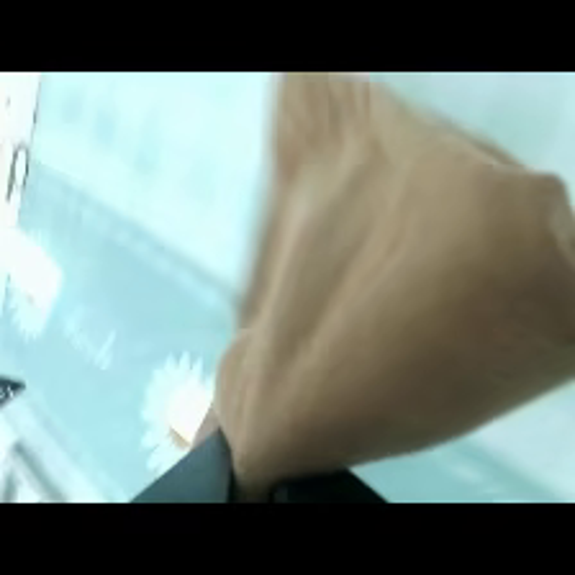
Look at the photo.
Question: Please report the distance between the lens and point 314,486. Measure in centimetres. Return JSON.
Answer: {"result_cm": 14}

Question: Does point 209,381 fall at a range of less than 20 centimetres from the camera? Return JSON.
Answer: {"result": false}

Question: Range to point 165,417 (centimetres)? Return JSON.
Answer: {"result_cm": 54}

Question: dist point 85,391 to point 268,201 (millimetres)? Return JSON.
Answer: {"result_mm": 331}

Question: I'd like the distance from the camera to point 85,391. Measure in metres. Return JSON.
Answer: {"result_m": 0.64}

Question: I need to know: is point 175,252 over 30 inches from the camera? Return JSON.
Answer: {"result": false}

